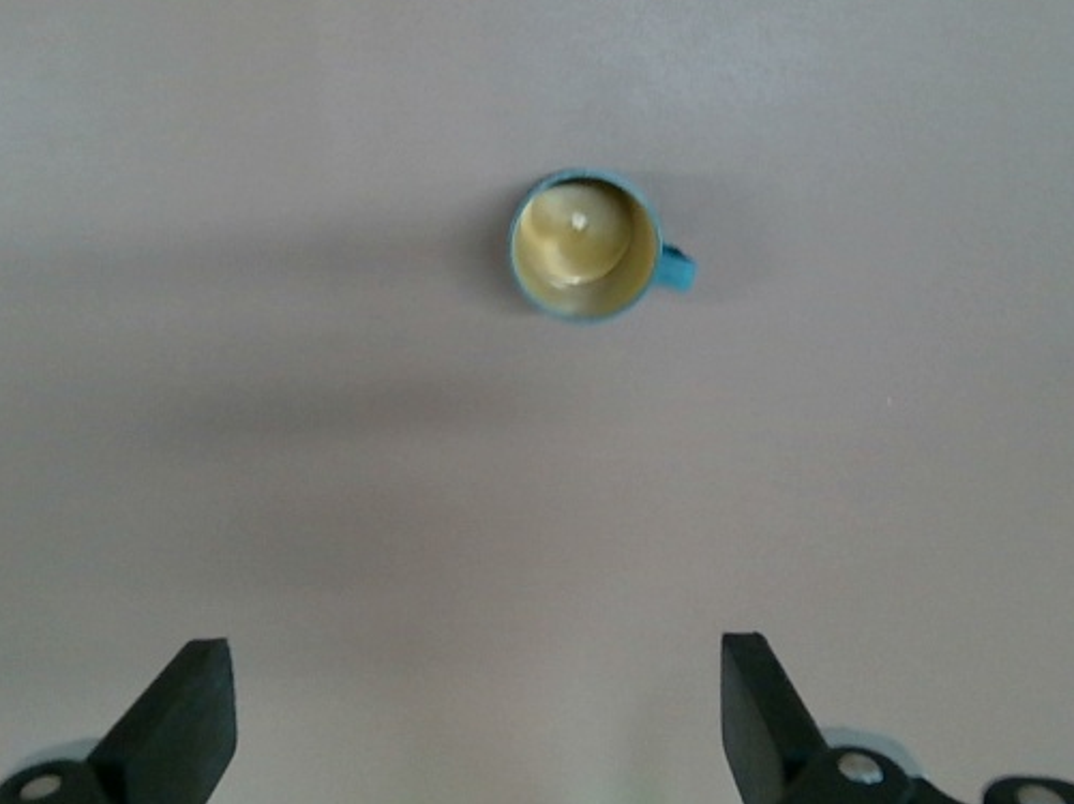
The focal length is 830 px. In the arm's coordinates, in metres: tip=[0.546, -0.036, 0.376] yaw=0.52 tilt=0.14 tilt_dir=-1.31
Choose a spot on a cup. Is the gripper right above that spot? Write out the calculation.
Cup: at (586, 247)
Where the gripper would land: (530, 296)
Error right in the picture ~ 0.035 m
Error up in the picture ~ 0.029 m
Picture right, in the arm's axes = (cos(yaw), sin(yaw)) = (cos(0.52), sin(0.52)) = (0.868, 0.497)
Picture up, in the arm's axes = (-sin(yaw), cos(yaw)) = (-0.497, 0.868)
Move = error right * picture right + error up * picture up = 0.035 * (0.868, 0.497) + 0.029 * (-0.497, 0.868) = (0.016, 0.043) m
Target = tip + move = (0.546, -0.036) + (0.016, 0.043) = (0.562, 0.007) m
Distance to move = sqrt(0.016**2 + 0.043**2) = 0.046 m
Lined up (within 0.02 m)? 0.046 >= 0.02, so no
